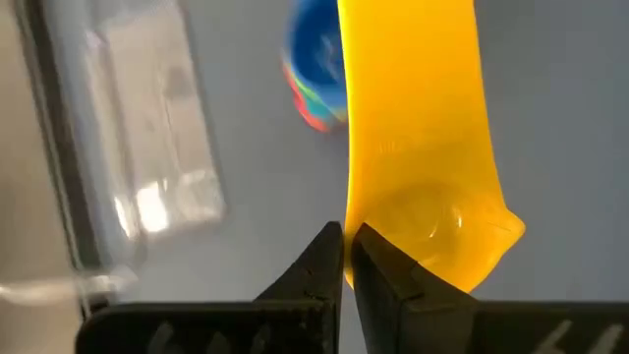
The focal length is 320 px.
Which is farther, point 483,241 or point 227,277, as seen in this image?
point 227,277

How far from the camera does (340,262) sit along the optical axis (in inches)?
3.04

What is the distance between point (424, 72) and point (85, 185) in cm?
37.1

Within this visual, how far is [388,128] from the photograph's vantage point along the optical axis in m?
0.106

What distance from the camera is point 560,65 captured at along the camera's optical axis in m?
0.198

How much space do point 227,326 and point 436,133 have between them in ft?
0.306

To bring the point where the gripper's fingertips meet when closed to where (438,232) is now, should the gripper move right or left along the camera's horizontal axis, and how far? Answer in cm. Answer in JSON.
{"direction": "right", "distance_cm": 3.4}

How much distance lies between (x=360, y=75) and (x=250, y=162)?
187 millimetres

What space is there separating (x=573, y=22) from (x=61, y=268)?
1.684ft

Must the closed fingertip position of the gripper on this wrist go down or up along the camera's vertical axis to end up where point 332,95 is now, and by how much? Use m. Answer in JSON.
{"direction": "up", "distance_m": 0.067}

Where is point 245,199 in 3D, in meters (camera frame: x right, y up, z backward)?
(-0.063, -0.017, -0.281)

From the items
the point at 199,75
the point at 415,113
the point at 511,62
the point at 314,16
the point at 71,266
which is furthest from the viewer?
the point at 71,266

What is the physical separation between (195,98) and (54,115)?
0.176 m

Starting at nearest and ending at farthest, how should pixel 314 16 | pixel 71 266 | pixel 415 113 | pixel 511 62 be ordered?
1. pixel 415 113
2. pixel 314 16
3. pixel 511 62
4. pixel 71 266

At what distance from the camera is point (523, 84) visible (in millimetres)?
206

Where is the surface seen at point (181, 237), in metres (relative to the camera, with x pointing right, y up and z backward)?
(-0.131, -0.055, -0.306)

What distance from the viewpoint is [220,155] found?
11.15 inches

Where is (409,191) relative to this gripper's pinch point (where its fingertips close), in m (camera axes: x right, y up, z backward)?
(0.022, 0.015, -0.002)

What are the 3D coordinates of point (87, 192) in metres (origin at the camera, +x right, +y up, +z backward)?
(-0.246, -0.013, -0.338)

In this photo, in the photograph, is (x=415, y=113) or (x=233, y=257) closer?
(x=415, y=113)

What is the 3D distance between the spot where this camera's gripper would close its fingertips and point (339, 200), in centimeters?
14.4

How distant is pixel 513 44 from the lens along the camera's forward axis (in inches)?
8.07

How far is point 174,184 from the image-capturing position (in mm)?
302

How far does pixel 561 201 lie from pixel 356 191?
0.577 ft

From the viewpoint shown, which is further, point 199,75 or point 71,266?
point 71,266

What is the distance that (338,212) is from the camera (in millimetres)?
255

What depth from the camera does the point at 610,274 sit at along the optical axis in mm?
201
